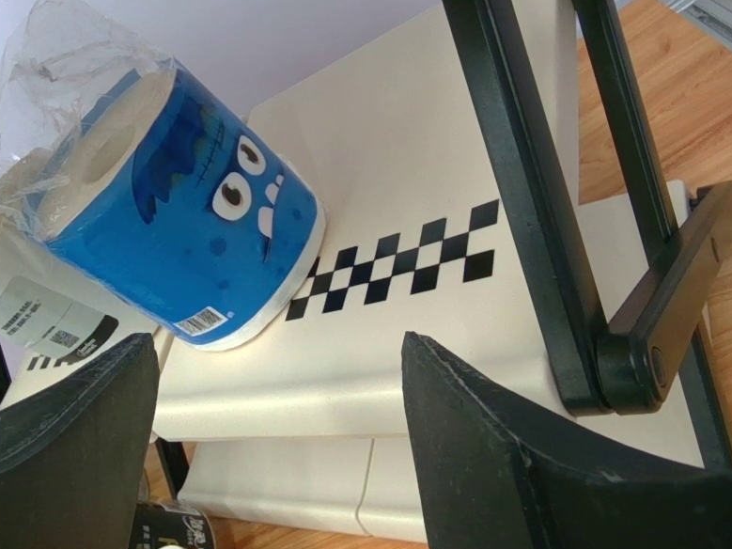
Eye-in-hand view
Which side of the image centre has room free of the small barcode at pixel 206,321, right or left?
Right
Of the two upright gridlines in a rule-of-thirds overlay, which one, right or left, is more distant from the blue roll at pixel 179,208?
Right
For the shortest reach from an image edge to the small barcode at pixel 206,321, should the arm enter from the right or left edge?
Left
